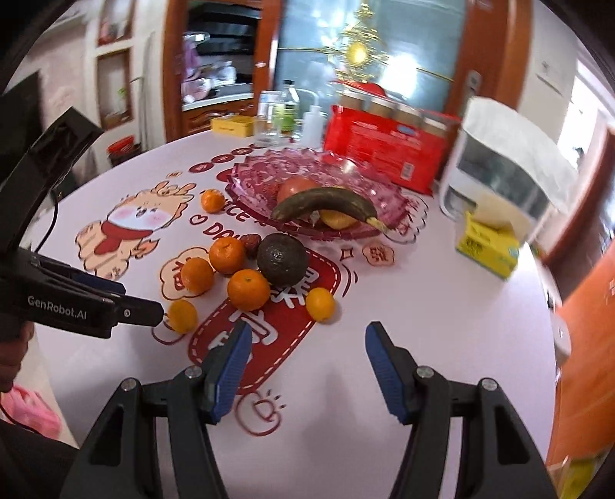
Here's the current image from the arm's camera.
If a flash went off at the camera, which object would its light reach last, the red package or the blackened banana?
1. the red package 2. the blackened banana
1
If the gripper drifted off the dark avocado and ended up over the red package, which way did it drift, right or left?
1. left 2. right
2
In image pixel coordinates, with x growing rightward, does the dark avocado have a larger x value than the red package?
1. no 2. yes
1
